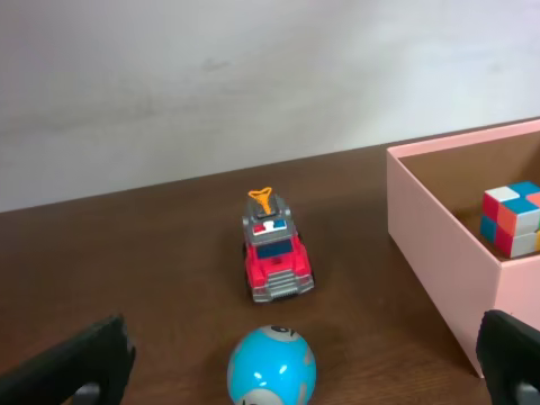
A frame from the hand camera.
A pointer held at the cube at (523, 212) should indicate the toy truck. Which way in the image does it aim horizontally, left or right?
left

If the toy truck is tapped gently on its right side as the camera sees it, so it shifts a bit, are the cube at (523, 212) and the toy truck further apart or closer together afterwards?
further apart

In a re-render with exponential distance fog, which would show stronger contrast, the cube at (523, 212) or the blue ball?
the blue ball

